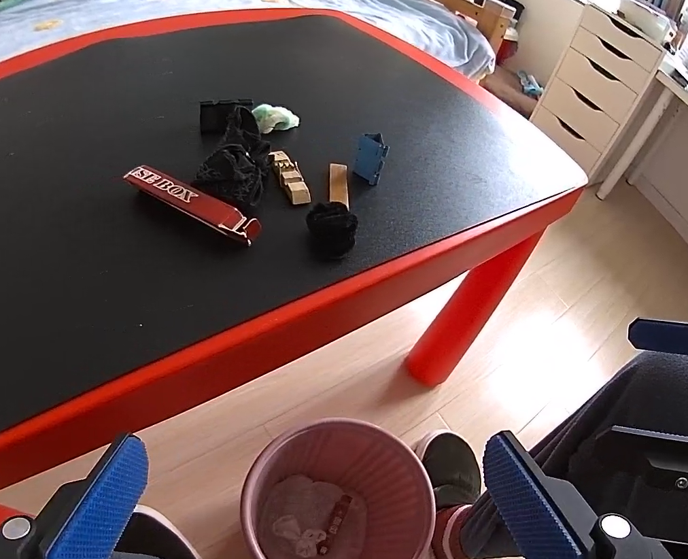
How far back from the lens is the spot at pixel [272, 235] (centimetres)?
About 23.7 centimetres from the camera.

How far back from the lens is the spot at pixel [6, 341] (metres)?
That's 0.156 metres.

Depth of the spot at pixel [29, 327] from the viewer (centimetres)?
About 16.5 centimetres from the camera.

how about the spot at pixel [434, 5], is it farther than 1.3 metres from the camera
no

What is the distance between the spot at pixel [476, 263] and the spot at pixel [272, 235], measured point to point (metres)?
Around 0.166 metres.

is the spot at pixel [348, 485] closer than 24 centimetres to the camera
no

